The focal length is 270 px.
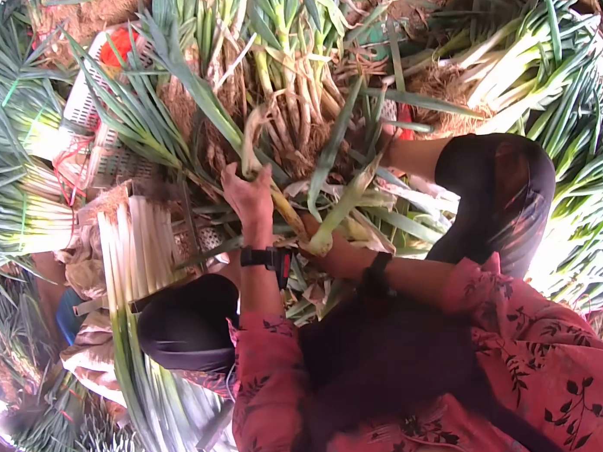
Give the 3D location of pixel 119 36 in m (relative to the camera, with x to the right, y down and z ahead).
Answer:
(-0.549, -0.549, 0.492)

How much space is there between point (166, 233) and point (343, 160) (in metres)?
0.493

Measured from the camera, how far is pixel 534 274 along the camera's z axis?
0.547 metres

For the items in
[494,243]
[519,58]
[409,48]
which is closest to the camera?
[494,243]

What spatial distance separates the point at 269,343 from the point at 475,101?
0.698m

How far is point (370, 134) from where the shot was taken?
625mm

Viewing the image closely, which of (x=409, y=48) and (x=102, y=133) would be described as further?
(x=409, y=48)

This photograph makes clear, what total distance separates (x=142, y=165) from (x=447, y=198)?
0.946 m

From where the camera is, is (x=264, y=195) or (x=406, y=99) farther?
(x=406, y=99)

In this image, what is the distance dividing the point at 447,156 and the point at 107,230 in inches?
34.80

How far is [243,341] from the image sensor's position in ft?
1.094

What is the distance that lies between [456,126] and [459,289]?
1.406 feet

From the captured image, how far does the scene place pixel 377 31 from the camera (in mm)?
672

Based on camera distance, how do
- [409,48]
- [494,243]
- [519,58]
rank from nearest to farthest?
[494,243] < [519,58] < [409,48]

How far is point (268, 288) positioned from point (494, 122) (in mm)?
668

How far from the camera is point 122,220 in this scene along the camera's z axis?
0.599 meters

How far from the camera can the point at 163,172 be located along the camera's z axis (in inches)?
33.32

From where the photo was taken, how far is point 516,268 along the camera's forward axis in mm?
315

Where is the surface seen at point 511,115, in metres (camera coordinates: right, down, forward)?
(0.574, -0.291, 0.508)

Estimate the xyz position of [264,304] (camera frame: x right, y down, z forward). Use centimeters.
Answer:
(-5.2, 11.0, 35.7)

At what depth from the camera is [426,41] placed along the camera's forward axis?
2.147ft

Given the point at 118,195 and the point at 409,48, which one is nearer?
the point at 118,195

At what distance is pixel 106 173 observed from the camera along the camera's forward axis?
634 mm
